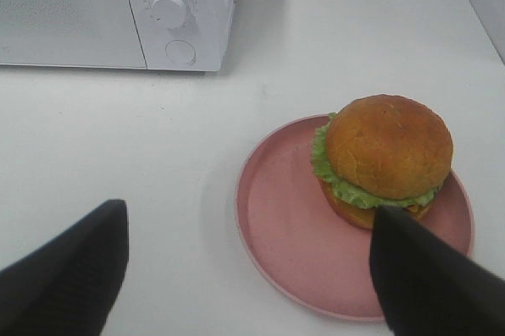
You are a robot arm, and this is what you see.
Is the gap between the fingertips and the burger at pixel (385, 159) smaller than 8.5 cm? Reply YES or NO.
NO
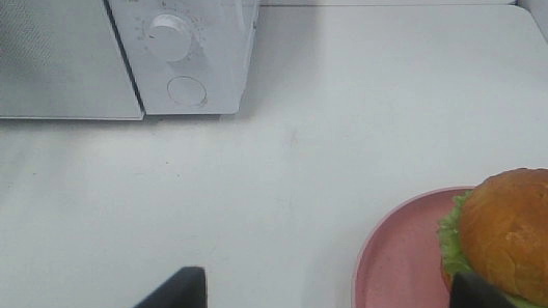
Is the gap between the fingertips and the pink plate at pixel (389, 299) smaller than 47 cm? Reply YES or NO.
YES
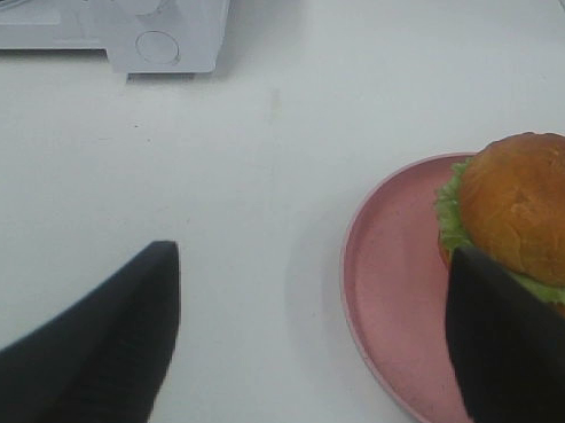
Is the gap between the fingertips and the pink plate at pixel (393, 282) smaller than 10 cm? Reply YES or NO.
NO
